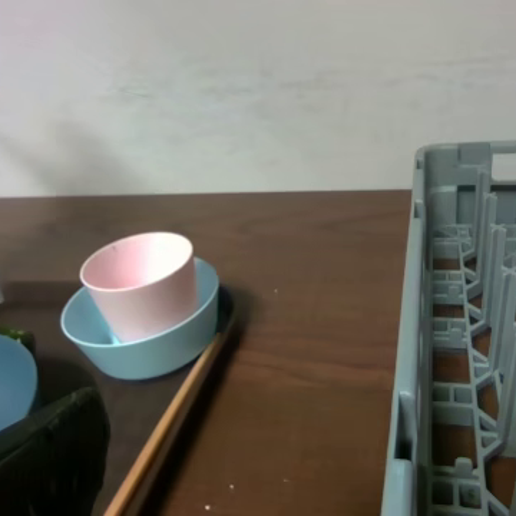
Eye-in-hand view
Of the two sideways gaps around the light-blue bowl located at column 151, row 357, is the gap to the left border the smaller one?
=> yes
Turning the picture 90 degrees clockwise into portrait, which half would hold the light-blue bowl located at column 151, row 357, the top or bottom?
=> top
